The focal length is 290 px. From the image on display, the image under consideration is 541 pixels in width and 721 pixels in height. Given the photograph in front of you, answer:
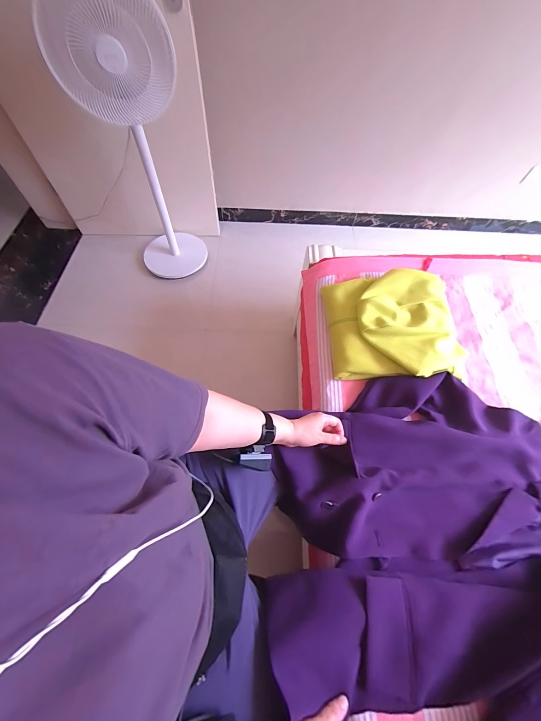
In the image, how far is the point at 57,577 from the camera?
0.19 metres

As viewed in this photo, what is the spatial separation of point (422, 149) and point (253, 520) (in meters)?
1.62

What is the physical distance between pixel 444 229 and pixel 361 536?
1.74 meters

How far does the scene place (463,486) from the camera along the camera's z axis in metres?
0.61

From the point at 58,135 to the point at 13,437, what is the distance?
1.56 meters

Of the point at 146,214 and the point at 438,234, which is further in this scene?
the point at 438,234

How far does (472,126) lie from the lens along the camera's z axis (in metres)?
1.16

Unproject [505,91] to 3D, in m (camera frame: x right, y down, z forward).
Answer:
(0.882, -1.014, 1.033)

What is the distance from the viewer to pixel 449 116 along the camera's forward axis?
3.664ft

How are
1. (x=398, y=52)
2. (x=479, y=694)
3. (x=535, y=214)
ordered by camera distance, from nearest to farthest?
1. (x=479, y=694)
2. (x=398, y=52)
3. (x=535, y=214)

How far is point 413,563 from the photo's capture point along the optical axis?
0.58 meters

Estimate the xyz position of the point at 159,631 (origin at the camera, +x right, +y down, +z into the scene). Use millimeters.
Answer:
(-107, 258, 295)

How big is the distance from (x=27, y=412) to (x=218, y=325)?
1.22 metres

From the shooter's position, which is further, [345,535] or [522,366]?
[522,366]

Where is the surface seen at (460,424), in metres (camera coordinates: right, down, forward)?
(0.432, 0.141, 0.678)

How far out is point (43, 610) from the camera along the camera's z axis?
0.599 ft

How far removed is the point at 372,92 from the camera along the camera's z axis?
39.01 inches

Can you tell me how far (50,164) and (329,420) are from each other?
1698mm

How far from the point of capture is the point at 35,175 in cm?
134.0

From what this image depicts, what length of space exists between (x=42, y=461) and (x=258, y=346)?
1154 mm

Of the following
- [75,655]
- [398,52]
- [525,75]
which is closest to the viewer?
[75,655]

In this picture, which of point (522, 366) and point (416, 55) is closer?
point (522, 366)

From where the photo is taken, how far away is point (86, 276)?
1490mm
